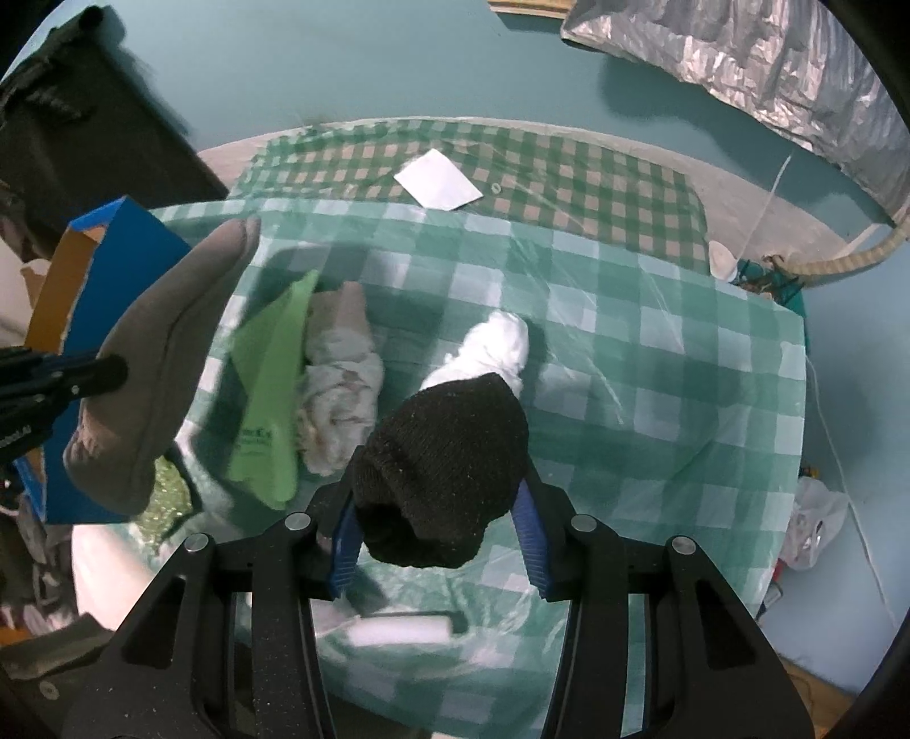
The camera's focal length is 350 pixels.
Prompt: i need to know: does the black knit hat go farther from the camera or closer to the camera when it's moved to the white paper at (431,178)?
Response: Farther.

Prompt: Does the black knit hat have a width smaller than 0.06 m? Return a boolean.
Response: True

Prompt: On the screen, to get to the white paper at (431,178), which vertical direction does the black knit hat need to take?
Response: Up.

